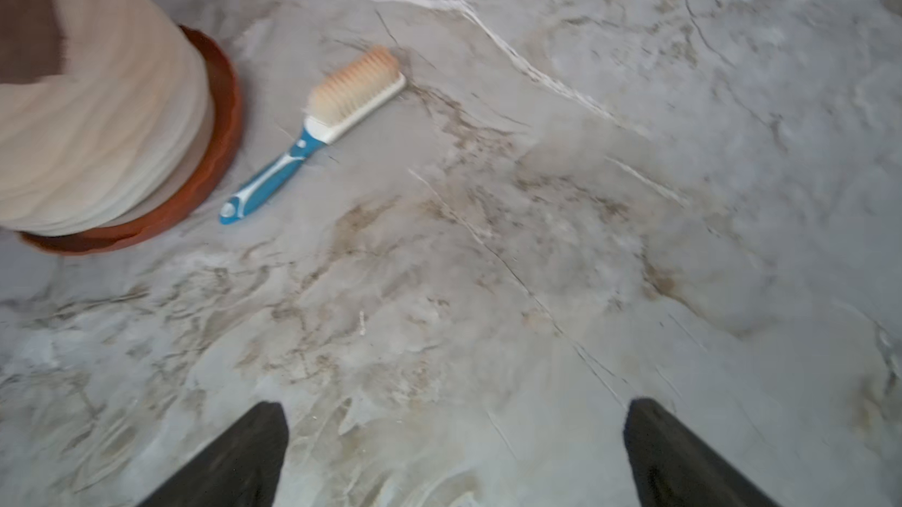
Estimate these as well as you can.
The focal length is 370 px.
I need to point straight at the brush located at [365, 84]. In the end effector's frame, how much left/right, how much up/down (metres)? 0.079 to the left and 0.039 up
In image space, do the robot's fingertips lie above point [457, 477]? Yes.
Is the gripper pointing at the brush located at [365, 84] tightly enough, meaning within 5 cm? No.
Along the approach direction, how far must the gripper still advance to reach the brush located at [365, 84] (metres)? 0.252
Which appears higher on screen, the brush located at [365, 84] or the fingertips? The brush located at [365, 84].
